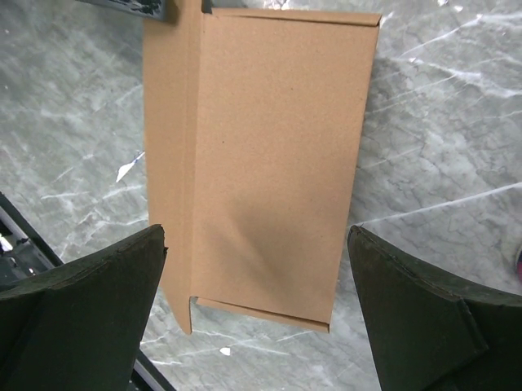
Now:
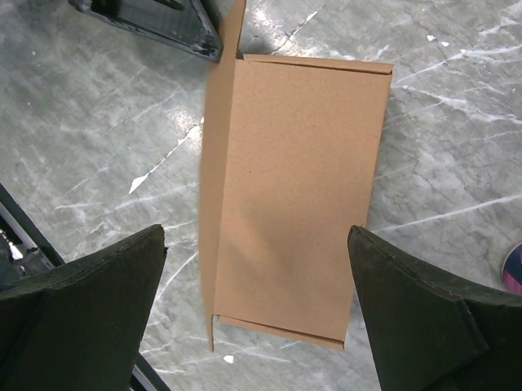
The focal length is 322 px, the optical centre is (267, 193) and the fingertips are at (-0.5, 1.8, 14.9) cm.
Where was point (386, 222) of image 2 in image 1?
[389, 210]
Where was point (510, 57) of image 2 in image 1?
out of view
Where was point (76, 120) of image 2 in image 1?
[56, 104]
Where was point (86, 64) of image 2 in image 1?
[64, 43]
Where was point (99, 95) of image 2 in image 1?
[80, 77]
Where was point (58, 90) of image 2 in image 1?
[35, 71]
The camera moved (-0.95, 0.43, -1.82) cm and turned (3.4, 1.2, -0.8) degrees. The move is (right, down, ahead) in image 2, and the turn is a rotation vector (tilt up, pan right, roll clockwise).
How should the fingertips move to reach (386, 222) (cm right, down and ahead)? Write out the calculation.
Same point in image 1: (389, 210)
Lens distortion: small
Without the rotation = (389, 210) rotated by (-3.4, -1.2, 0.8) degrees = (382, 231)
Parallax in y = 231 - 222 = 9 px, too small to triangulate
Depth by eye ≈ 24.5 cm
Right of the camera = (x - centre x) × depth / focal length = (386 - 267) × 24.5 / 322 = 9.1 cm
Down from the camera = (y - centre y) × depth / focal length = (222 - 193) × 24.5 / 322 = 2.2 cm
Offset = (right, down, depth) - fingertips = (9.1, 2.2, 24.5) - (-0.5, 1.8, 14.9) = (9.6, 0.4, 9.6) cm
If I closed now, would that point be between the fingertips? no
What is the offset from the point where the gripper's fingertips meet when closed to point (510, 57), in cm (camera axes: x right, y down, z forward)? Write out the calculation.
Same point in image 1: out of view, so can't triangulate
Depth by eye ≈ 21.4 cm
Right of the camera ≈ 16.4 cm
Down from the camera ≈ -9.2 cm
Offset = (right, down, depth) - fingertips = (16.4, -9.2, 21.4) - (-0.5, 1.8, 14.9) = (16.9, -11.0, 6.5) cm
If I closed now, would that point be between the fingertips? no
